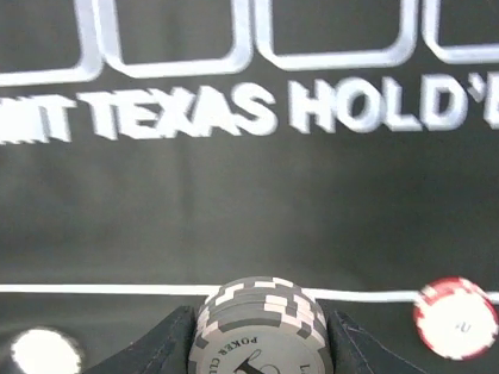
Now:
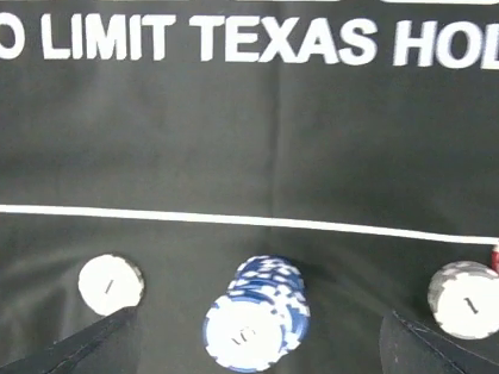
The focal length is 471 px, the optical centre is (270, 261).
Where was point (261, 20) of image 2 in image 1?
[155, 95]
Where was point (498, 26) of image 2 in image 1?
[396, 82]
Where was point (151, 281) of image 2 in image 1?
[89, 351]
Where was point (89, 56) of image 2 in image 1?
[0, 142]
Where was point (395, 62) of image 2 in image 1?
[295, 126]
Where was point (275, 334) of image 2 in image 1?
out of view
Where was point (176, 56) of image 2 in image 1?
[83, 137]
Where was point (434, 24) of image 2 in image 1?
[328, 84]
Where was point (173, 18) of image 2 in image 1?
[72, 100]
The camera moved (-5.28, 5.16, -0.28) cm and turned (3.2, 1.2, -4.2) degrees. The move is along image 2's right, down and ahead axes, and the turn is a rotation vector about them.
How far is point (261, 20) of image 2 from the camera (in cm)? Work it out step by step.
In image 1: (155, 95)
Lens distortion: small
Without the rotation = (155, 95) rotated by (-3.2, -1.2, 4.2) degrees = (158, 115)
Parallax in x = 158 - 261 = -103 px
Pixels from centre = 158 - 270 = -112 px
Depth = (focal length * move right - pixels from centre * move ahead) / parallax = (471 * (-5.28) - (-112) * (-0.28)) / (-103) = (-2486.88 - 31.36) / (-103) = -2518.24 / (-103) = 24.4 cm
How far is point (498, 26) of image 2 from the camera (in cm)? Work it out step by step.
In image 1: (396, 82)
Lens distortion: small
Without the rotation = (396, 82) rotated by (-3.2, -1.2, 4.2) degrees = (395, 121)
Parallax in x = 395 - 498 = -103 px
Pixels from centre = 395 - 270 = 125 px
Depth = (focal length * move right - pixels from centre * move ahead) / parallax = (471 * (-5.28) - 125 * (-0.28)) / (-103) = (-2486.88 - (-35)) / (-103) = -2451.88 / (-103) = 23.8 cm
